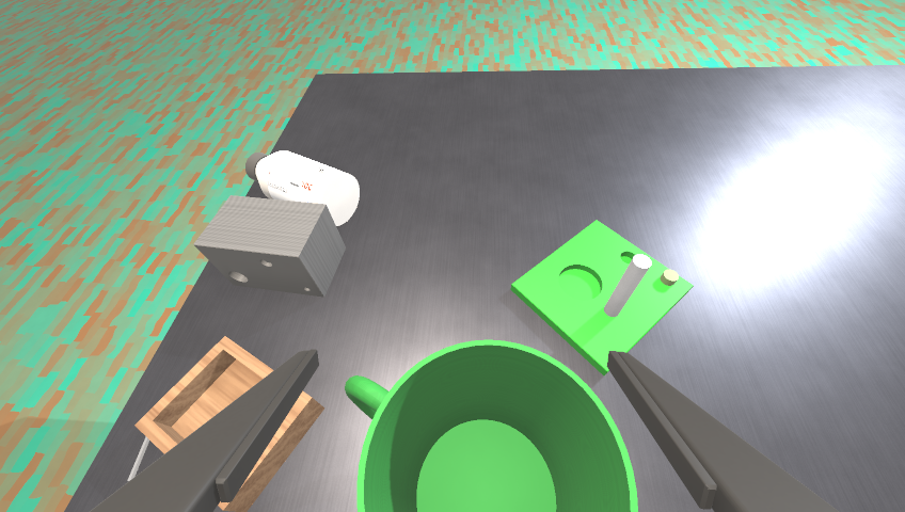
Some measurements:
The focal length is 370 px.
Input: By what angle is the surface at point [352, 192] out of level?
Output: 90°
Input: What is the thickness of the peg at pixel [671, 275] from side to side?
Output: 0.011 m
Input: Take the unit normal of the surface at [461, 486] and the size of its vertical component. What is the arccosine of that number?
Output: 0°
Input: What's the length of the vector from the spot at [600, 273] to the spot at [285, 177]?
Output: 0.293 m
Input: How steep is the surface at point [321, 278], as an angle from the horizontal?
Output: 90°
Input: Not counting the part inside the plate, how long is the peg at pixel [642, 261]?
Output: 0.065 m
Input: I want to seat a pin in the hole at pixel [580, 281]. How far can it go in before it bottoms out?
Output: 0.007 m
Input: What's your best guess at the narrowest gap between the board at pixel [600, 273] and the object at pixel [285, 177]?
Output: 0.177 m
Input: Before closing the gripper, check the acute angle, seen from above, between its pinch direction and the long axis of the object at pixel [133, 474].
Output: 87°
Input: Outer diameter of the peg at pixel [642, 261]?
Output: 0.011 m
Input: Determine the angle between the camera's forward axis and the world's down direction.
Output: 37°
